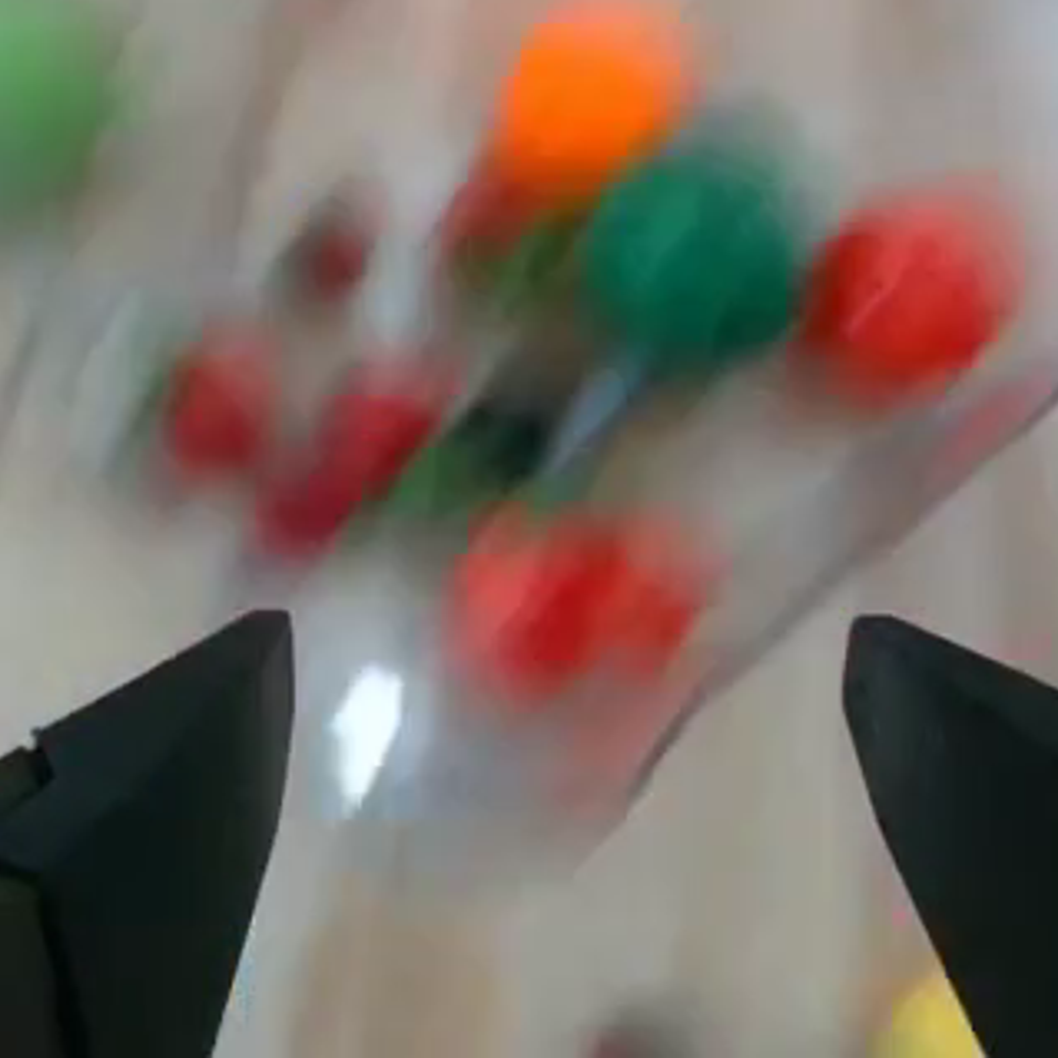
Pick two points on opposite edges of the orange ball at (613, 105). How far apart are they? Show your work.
Actual size ≈ 4.6 cm
Opposite edges: (517, 58), (668, 133)
Apparent size = sqrt((668 - 517)^2 + (133 - 58)^2) = 169 px
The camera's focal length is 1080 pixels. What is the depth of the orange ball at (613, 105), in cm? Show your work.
Distance = focal length * actual size / apparent size = 1080 * 4.6 / 169 = 29.4 cm
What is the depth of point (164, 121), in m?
0.29
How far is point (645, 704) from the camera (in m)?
0.27
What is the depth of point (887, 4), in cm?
38.6
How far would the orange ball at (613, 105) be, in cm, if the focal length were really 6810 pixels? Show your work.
Distance = focal length * actual size / apparent size = 6810 * 4.6 / 169 = 185.4 cm
